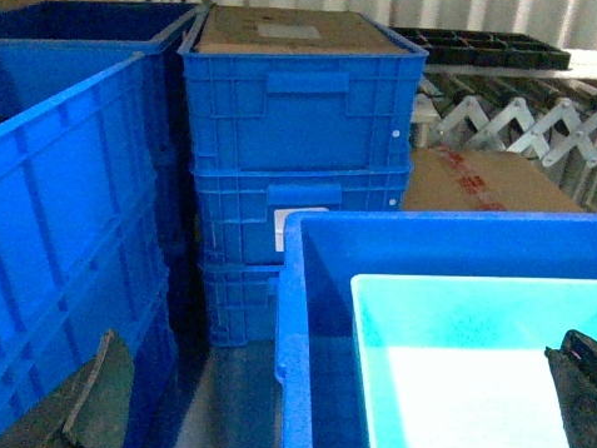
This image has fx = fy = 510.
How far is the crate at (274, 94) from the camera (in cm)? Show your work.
Actual size ≈ 29.3 cm
Endpoints: (188, 94), (413, 94)
Apparent size = 413 − 188 = 225 px
Distance from the camera = focal length × actual size ÷ apparent size = 510 × 29.3 ÷ 225 = 66.4 cm
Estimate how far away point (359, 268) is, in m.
0.579
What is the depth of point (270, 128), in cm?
67.0
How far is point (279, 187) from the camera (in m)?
0.702
